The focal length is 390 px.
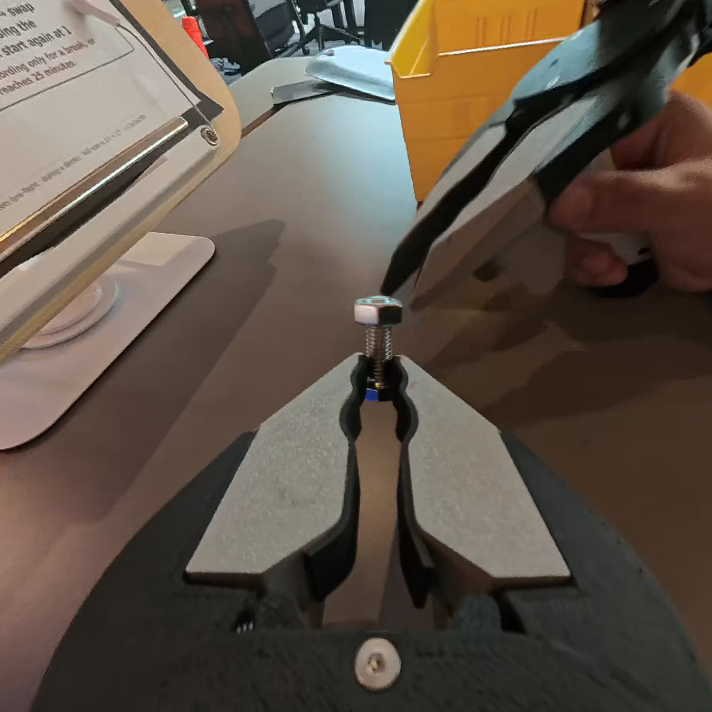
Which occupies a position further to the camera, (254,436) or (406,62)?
(406,62)

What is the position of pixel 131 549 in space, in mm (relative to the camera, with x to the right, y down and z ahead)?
(-39, 35, 67)

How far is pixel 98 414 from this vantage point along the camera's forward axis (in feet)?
0.850

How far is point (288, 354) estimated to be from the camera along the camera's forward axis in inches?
10.29

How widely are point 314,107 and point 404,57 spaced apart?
0.290 m

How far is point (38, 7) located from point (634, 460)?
0.393 m

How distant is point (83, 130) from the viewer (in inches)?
9.62

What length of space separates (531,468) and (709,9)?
192 mm

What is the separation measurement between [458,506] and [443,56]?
0.291 m

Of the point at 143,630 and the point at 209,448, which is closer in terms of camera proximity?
the point at 143,630

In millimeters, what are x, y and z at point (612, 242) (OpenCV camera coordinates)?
(130, -55, 194)

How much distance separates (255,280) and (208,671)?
30.1 cm

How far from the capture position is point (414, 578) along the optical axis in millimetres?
152

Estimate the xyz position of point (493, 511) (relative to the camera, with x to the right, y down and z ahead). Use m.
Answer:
(0.027, 0.031, 0.070)

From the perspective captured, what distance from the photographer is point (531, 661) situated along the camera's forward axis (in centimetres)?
4.4

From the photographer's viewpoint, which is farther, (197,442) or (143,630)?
(197,442)

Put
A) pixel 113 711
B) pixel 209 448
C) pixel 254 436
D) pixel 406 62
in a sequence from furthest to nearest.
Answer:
pixel 406 62
pixel 209 448
pixel 254 436
pixel 113 711

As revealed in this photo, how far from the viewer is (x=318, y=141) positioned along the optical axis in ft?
1.602

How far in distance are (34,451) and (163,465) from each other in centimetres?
9.4

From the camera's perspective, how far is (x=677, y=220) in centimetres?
16.5

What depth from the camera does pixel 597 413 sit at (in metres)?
0.187

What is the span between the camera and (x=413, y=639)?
48 mm

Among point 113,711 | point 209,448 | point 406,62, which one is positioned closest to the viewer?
point 113,711
